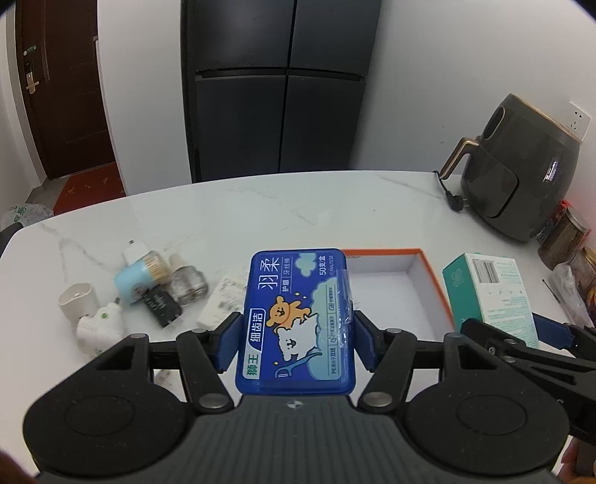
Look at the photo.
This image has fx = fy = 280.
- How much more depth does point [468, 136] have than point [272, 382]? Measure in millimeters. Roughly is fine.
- 657 millimetres
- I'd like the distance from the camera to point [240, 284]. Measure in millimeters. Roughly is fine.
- 334 millimetres
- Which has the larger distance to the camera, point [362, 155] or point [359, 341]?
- point [362, 155]
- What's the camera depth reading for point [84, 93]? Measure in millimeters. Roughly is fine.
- 1286 millimetres
